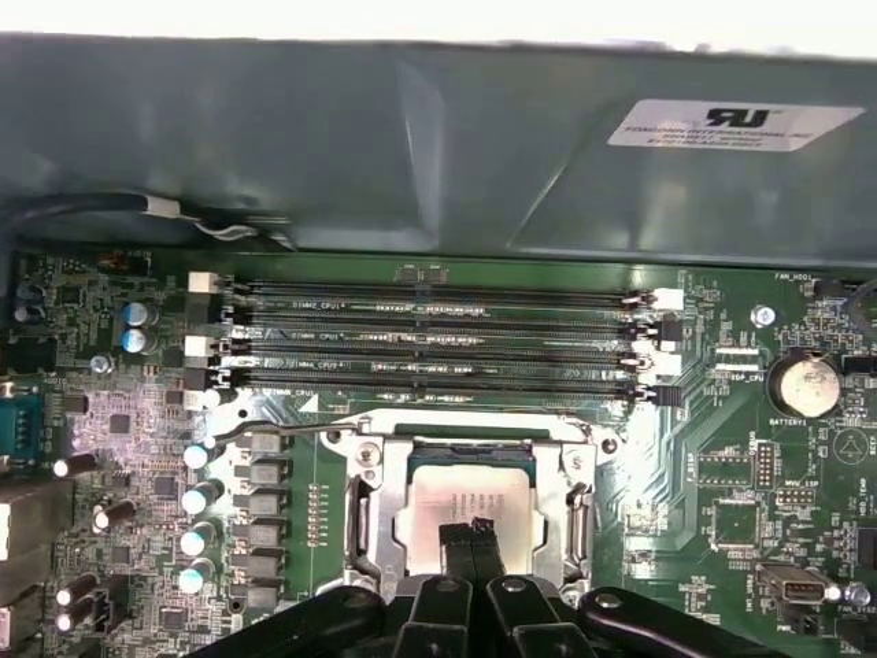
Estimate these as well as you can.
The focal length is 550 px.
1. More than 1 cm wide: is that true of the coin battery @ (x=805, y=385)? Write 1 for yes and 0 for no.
1
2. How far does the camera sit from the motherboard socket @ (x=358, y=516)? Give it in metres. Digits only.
0.183
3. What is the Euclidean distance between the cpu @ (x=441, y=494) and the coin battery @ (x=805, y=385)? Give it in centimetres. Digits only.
12.7
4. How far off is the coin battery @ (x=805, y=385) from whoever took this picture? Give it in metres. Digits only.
0.181
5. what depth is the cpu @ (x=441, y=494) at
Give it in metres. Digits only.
0.179
